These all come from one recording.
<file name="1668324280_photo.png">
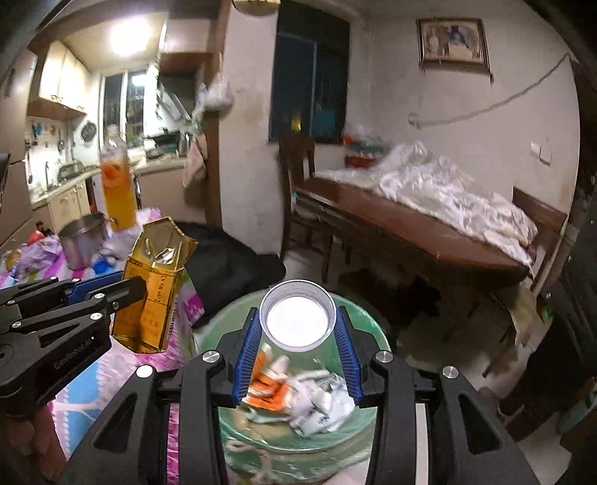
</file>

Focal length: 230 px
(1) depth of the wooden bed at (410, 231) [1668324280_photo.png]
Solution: Approximately 567 millimetres
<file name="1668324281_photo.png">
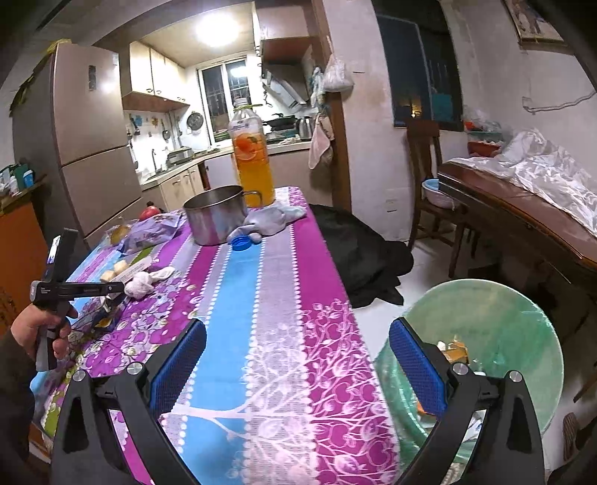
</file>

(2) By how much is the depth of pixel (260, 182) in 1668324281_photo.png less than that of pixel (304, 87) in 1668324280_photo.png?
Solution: 902 millimetres
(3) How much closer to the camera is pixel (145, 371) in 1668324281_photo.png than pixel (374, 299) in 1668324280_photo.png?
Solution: 1089 millimetres
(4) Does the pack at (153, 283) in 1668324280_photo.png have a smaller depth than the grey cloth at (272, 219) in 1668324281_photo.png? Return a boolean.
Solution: True
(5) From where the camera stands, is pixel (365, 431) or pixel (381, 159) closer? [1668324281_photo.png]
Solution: Pixel (365, 431)
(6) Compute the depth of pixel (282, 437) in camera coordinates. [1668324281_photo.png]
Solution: Approximately 147 millimetres
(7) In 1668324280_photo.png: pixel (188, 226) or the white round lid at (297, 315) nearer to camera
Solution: The white round lid at (297, 315)
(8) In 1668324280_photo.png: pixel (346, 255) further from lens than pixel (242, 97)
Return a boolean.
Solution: True
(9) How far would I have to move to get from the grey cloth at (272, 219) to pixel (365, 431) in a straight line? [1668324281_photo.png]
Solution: Approximately 389 millimetres
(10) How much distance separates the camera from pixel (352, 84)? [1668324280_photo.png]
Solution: Approximately 1684 millimetres
